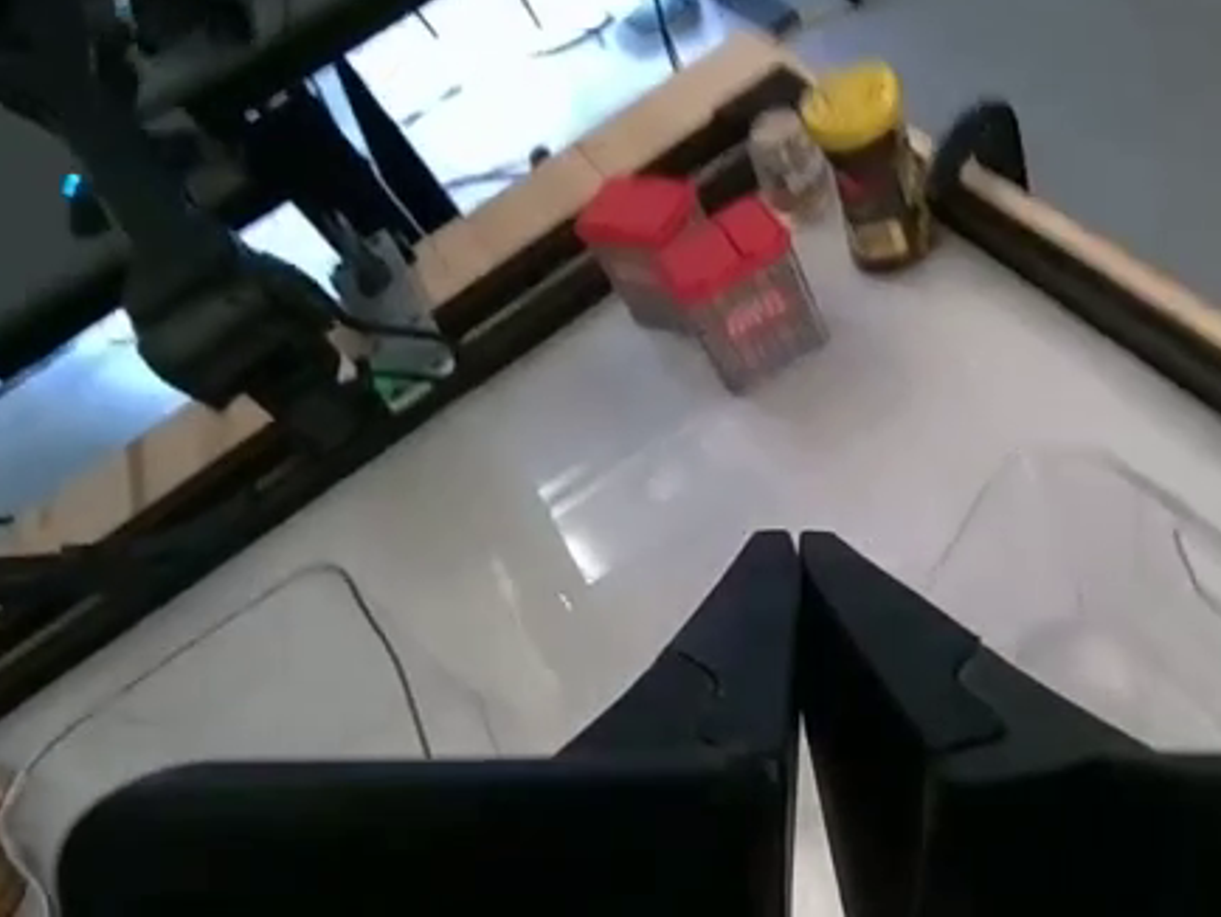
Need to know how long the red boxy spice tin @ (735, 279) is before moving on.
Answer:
0.089 m.
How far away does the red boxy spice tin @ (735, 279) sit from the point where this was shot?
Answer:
0.455 m.
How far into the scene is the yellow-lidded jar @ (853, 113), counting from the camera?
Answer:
0.450 m.
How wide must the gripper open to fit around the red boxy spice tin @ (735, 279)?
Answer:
0.063 m.
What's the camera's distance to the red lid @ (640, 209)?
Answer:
0.503 m.
